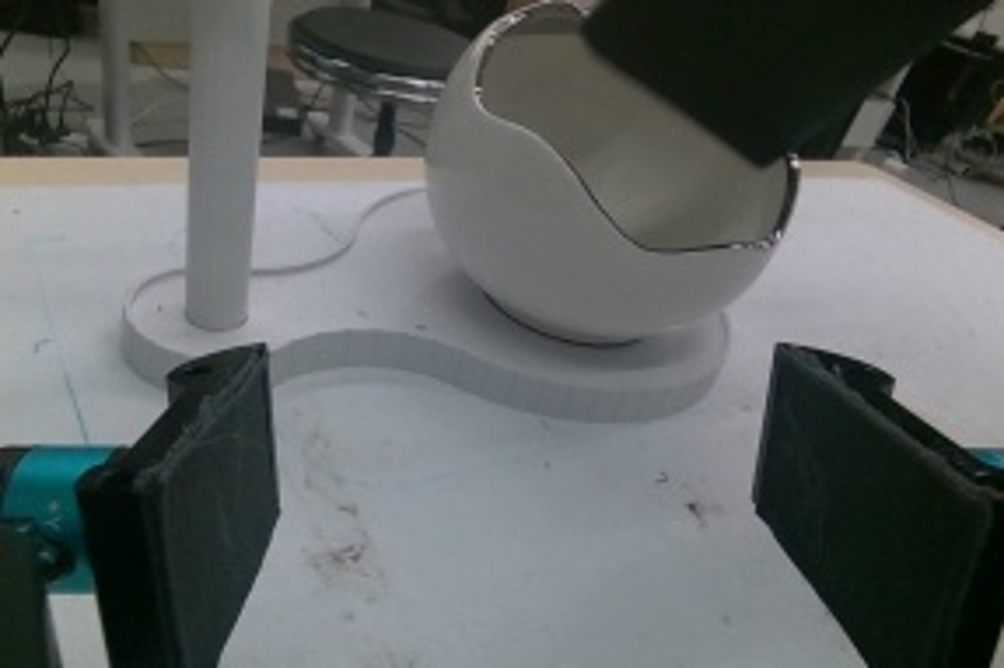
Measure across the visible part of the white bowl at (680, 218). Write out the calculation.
Real size ≈ 12.3 cm
Edge pixels: (448, 82), (732, 298)
Size in pixels = √((732 − 448)² + (298 − 82)²) = 357 px
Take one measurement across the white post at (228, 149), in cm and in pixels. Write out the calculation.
Real size ≈ 1.9 cm
Edge pixels: (189, 147), (256, 151)
Size in pixels = √((256 − 189)² + (151 − 147)²) = 67 px
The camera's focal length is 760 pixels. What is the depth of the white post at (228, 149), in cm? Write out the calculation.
Distance = focal length × real size / size in pixels = 760 × 1.9 / 67 = 21.6 cm
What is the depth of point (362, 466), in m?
0.233
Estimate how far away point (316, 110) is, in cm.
216.9
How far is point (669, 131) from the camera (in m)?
0.321
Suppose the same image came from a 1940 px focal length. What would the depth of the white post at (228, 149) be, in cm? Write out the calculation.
Distance = focal length × real size / size in pixels = 1940 × 1.9 / 67 = 55.0 cm
